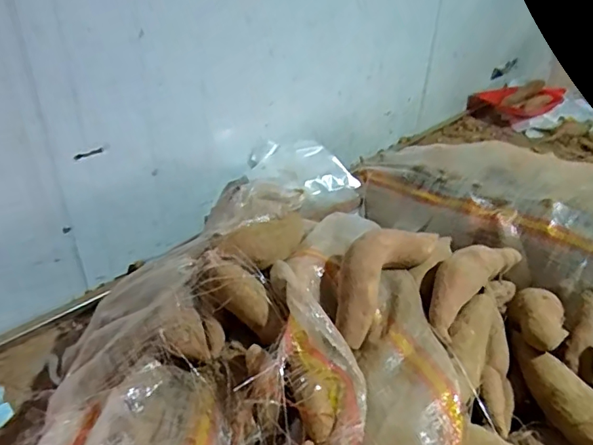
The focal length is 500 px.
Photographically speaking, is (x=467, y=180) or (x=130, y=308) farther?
(x=467, y=180)

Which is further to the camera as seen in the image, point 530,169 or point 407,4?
point 407,4

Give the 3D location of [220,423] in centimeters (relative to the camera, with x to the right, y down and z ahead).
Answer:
(-7.6, 20.0, 49.9)

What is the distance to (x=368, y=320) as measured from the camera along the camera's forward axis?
0.520 metres

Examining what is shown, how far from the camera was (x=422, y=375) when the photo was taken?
18.35 inches

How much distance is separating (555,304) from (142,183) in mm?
583

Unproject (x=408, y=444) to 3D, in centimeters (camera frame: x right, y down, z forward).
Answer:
(9.5, 18.7, 42.2)

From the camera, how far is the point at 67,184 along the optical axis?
2.265 feet

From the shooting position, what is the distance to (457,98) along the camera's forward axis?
1.406 metres

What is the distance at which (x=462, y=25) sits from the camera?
120.9 cm

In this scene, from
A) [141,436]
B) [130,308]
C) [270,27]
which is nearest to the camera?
[141,436]

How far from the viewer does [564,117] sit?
1392 mm

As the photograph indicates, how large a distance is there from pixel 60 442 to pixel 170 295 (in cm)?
17.0

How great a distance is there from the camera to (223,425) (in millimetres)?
498

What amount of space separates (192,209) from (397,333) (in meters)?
0.453

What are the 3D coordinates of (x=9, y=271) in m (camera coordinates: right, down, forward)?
(-0.387, 0.066, 0.674)

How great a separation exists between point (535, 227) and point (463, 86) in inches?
32.81

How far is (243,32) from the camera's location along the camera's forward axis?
2.627 feet

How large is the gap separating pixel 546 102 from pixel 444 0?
52.1cm

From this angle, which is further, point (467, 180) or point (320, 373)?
point (467, 180)

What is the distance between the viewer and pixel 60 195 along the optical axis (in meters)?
0.695

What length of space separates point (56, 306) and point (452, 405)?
1.864 feet

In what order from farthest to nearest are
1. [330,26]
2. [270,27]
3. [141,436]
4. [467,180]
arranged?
[330,26] > [270,27] > [467,180] > [141,436]
